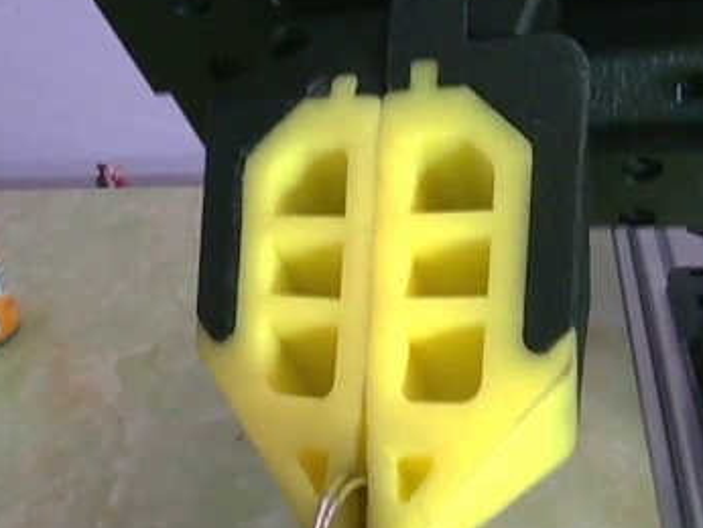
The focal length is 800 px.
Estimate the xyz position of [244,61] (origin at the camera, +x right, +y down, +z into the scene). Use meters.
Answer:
(-0.018, -0.033, 0.135)

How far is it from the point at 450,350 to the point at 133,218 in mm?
614

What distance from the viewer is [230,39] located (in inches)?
5.20

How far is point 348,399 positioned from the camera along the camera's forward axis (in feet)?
0.34

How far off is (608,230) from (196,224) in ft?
1.05

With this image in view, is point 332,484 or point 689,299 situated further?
point 689,299

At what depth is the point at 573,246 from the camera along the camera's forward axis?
98mm

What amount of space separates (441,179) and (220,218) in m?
0.03

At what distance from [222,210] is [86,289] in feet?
1.60

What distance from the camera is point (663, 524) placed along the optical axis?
334mm

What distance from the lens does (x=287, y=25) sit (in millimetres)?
126

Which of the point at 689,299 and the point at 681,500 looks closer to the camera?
the point at 681,500

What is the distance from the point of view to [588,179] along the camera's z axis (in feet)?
0.34

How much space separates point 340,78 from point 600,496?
28.7cm

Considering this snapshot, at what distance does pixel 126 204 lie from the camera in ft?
2.34

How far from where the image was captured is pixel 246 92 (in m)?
0.12

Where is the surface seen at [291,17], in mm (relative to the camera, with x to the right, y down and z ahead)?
(-9, -38, 127)

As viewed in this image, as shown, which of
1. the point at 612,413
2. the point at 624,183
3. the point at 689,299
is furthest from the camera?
the point at 689,299

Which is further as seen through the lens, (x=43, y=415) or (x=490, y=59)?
(x=43, y=415)

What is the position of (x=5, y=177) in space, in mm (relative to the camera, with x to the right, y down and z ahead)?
(-365, -91, 834)

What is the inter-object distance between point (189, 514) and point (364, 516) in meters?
0.28

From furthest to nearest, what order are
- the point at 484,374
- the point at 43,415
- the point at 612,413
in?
the point at 43,415
the point at 612,413
the point at 484,374

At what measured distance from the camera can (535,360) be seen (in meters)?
0.10
